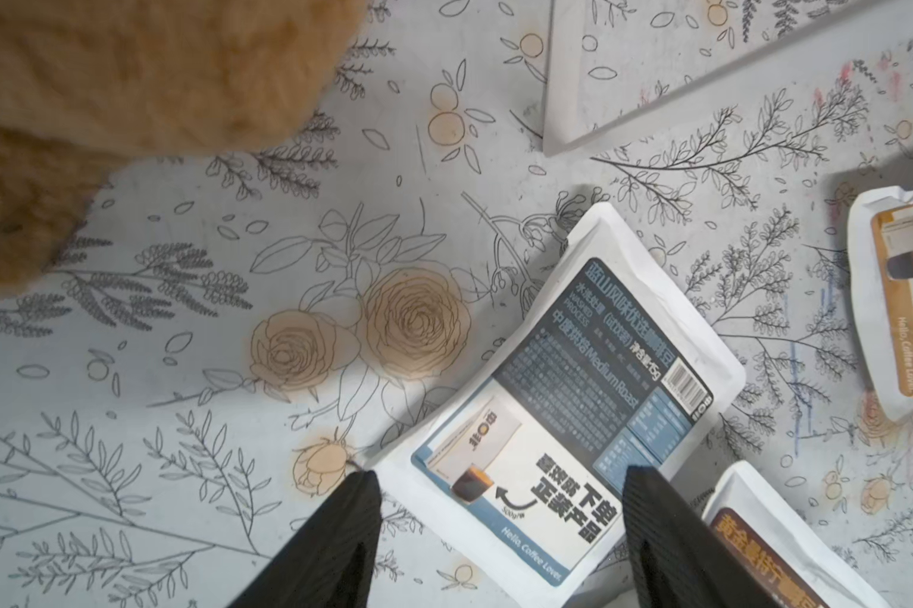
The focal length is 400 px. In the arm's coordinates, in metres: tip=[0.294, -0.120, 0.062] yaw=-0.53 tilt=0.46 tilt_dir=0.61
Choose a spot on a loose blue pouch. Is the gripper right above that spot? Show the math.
Loose blue pouch: pixel (566, 394)
Going straight down, the gripper lands at: (469, 405)
Error right in the picture ≈ 0.036 m
Error up in the picture ≈ 0.000 m
Picture right, in the arm's axes = (cos(yaw), sin(yaw)) = (cos(-0.53), sin(-0.53)) = (0.863, -0.506)
Picture up, in the arm's axes = (-sin(yaw), cos(yaw)) = (0.506, 0.863)
Move = error right · picture right + error up · picture up = 0.036 · (0.863, -0.506) + 0.000 · (0.506, 0.863) = (0.031, -0.018) m
New position = tip + move = (0.294, -0.120) + (0.031, -0.018) = (0.325, -0.138) m
Distance to move = √(0.031² + (-0.018)²) = 0.036 m
Lined up (within 0.02 m)? 0.036 ≥ 0.02, so no
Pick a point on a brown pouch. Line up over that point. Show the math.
Brown pouch: pixel (783, 553)
Going straight down, the gripper lands at: (469, 405)
Error right in the picture ≈ 0.115 m
Error up in the picture ≈ -0.058 m
Picture right, in the arm's axes = (cos(yaw), sin(yaw)) = (cos(-0.53), sin(-0.53)) = (0.863, -0.506)
Picture up, in the arm's axes = (-sin(yaw), cos(yaw)) = (0.506, 0.863)
Move = error right · picture right + error up · picture up = 0.115 · (0.863, -0.506) + (-0.058) · (0.506, 0.863) = (0.070, -0.108) m
New position = tip + move = (0.294, -0.120) + (0.070, -0.108) = (0.364, -0.228) m
Distance to move = √(0.070² + (-0.108)²) = 0.129 m
Already lined up (within 0.02 m)? 0.129 ≥ 0.02, so no
